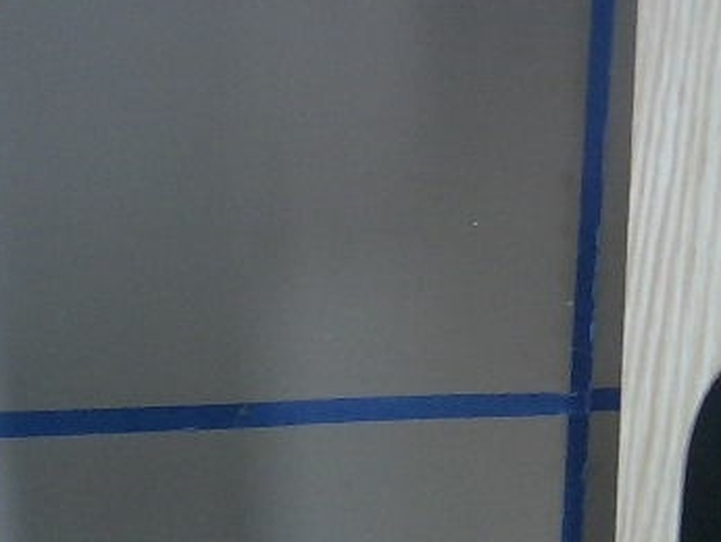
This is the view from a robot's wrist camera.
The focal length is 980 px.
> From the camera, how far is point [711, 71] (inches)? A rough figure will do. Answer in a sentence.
The camera sees point [711, 71] at a depth of 8 inches.
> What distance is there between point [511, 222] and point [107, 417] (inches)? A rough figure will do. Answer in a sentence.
The distance from point [511, 222] to point [107, 417] is 7 inches.
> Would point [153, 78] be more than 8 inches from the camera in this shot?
yes
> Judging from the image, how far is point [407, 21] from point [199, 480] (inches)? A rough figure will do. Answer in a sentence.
The 3D distance between point [407, 21] and point [199, 480] comes to 7 inches.
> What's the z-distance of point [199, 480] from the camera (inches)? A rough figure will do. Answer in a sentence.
Along the camera's viewing axis, point [199, 480] is 15 inches out.
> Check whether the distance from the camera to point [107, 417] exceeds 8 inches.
yes
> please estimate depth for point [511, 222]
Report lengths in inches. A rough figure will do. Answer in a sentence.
Relative to the camera, point [511, 222] sits at a depth of 15 inches.
